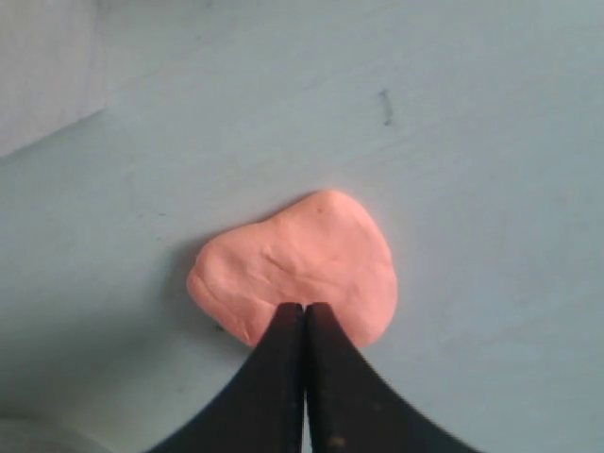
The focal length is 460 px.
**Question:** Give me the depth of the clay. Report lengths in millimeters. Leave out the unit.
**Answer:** 140

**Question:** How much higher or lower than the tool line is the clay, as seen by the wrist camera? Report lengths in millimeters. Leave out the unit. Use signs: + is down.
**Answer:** -12

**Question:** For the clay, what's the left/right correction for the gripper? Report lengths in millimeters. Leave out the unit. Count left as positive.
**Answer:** -5

